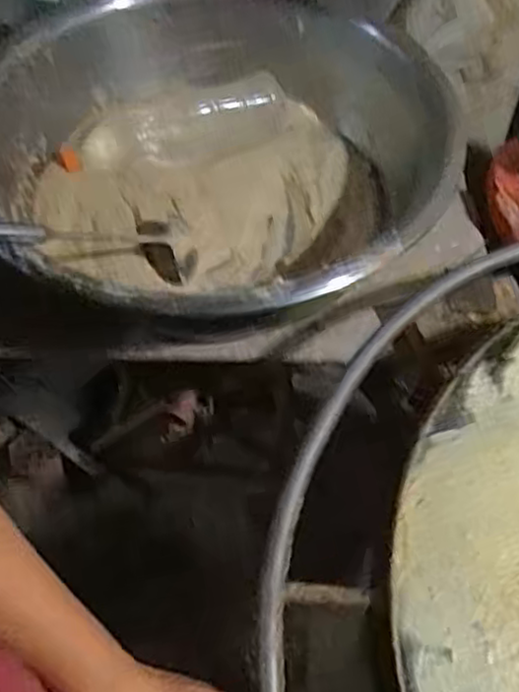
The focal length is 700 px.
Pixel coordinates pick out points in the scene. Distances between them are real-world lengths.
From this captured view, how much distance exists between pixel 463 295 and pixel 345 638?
688 millimetres

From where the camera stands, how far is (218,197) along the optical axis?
3.323 feet

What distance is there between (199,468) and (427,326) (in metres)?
0.801

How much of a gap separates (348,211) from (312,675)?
2.609 feet

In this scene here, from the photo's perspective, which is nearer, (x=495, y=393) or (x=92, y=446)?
(x=495, y=393)

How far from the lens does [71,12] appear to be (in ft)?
3.357

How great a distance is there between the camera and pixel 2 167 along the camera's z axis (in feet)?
2.844

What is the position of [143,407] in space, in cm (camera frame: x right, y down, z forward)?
(-22.5, 11.6, 138.4)

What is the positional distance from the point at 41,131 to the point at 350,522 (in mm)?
883

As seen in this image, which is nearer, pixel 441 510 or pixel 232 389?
pixel 441 510

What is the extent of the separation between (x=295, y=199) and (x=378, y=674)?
78.6 centimetres

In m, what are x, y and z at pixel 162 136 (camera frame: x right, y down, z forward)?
(-0.143, -0.313, 1.036)

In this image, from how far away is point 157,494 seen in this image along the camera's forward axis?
1443 millimetres

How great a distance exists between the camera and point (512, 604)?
49.8 centimetres

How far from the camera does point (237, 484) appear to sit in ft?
4.669

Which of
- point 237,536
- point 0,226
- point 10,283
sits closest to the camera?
point 0,226

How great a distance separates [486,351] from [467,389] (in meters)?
0.044

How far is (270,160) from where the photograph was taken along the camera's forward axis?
101.9 cm

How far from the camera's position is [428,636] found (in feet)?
1.600

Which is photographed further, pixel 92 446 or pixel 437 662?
pixel 92 446

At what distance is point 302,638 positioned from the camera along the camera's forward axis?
1.288m

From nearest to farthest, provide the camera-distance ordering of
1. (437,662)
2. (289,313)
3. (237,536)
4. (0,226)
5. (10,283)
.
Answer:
(437,662), (0,226), (289,313), (10,283), (237,536)

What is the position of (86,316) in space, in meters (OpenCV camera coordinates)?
(-0.247, -0.044, 1.014)
